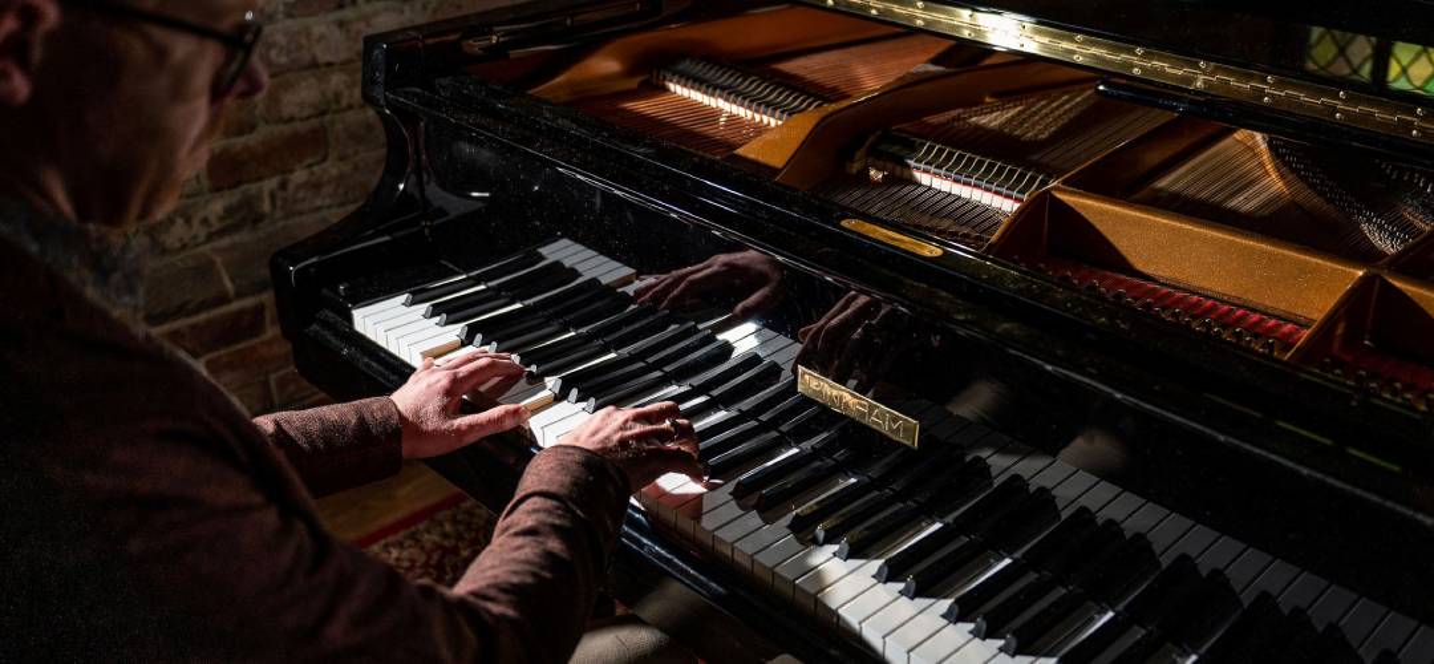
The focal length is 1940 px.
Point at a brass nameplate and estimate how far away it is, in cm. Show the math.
Location: (858, 408)
Endpoints: (798, 376), (916, 437)
Apparent span = √((916 − 798)² + (437 − 376)²) = 133 px
Physical span ≈ 11.0 cm
Depth = focal length × physical span ÷ apparent span = 1940 × 11.0 ÷ 133 = 160.5 cm
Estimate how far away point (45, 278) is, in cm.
120.4
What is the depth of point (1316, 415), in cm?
137.7
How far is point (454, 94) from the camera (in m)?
1.940
